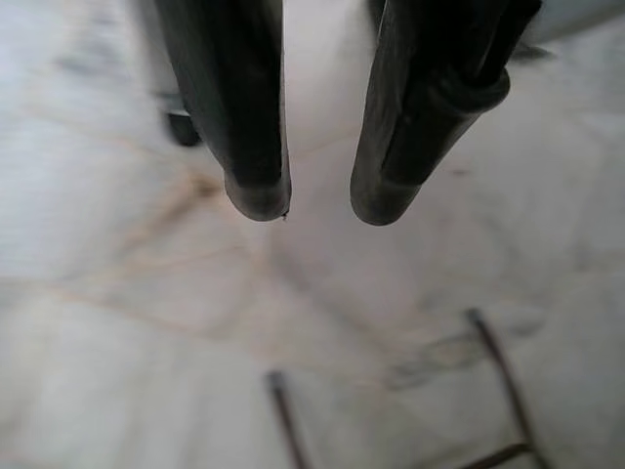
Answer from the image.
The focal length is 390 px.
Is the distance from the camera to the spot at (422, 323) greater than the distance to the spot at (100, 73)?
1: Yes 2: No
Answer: 1: Yes
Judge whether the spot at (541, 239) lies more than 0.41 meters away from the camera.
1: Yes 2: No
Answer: 1: Yes
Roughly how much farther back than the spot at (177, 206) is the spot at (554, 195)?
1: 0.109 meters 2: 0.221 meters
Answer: 2: 0.221 meters
